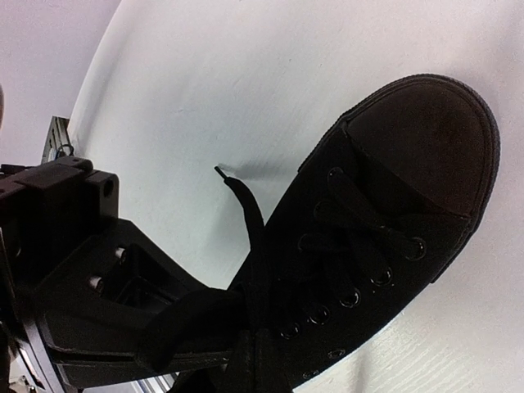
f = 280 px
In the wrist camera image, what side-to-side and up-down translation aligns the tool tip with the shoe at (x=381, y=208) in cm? 4.7 cm right, 3.8 cm up
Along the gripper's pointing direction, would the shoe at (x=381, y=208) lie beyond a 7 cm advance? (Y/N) N
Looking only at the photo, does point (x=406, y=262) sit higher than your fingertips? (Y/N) Y
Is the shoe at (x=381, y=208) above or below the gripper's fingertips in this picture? above
